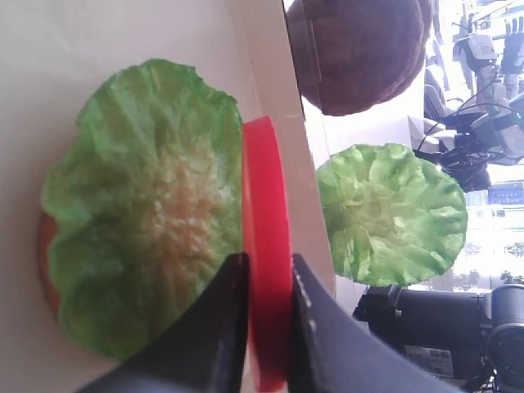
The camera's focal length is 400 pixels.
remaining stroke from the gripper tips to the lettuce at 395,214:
16 cm
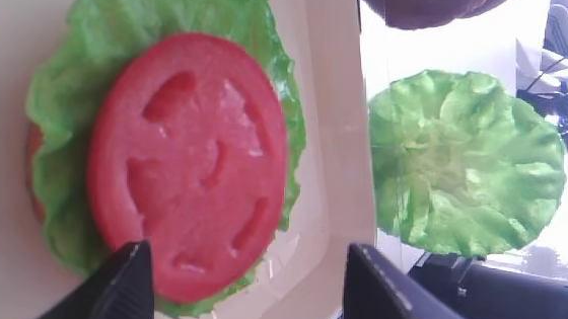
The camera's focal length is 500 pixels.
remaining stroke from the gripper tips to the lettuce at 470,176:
16 cm
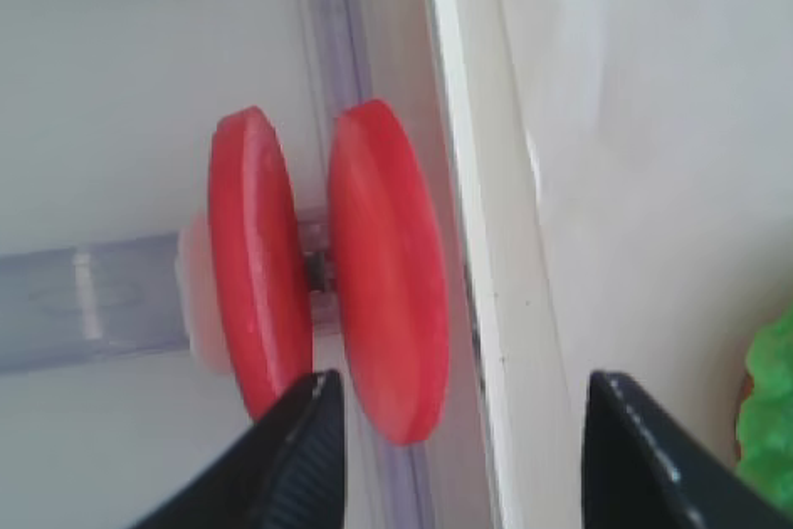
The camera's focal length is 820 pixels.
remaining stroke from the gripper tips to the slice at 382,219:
6 cm
